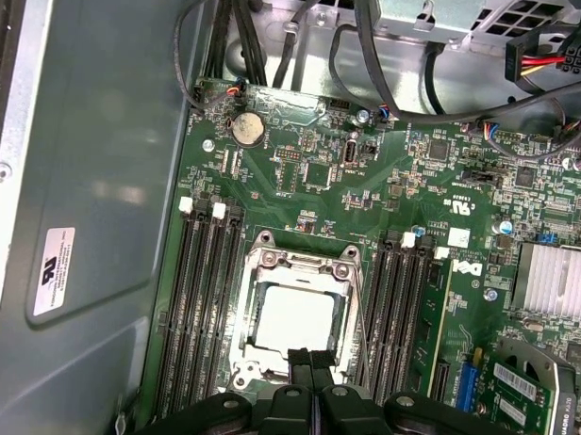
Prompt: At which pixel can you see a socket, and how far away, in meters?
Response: x=241, y=374, 0.235 m

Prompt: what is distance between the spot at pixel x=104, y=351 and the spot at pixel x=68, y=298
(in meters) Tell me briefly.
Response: The distance is about 0.057 m.

